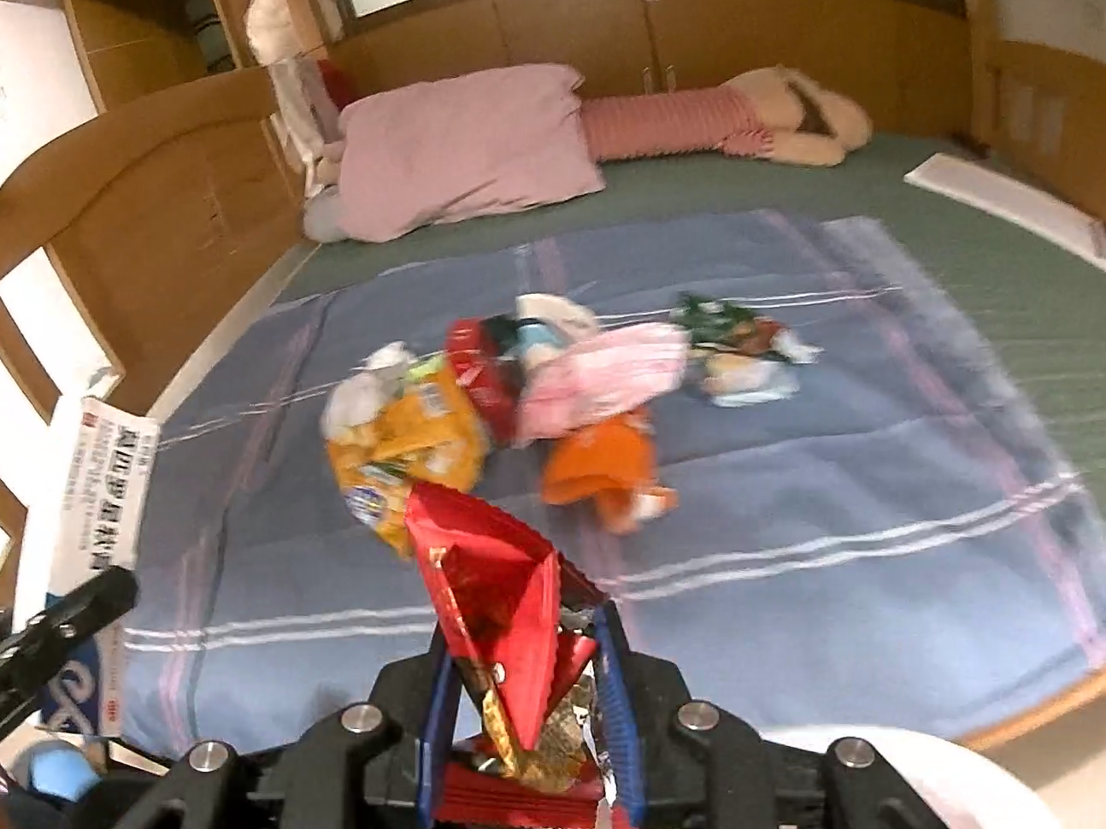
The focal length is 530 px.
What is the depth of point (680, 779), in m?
0.065
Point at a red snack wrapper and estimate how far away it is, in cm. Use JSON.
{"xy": [495, 577], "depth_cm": 10.4}
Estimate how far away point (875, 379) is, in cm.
38.6
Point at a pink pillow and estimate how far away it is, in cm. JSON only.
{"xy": [490, 141], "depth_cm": 81.7}
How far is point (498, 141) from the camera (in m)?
0.818
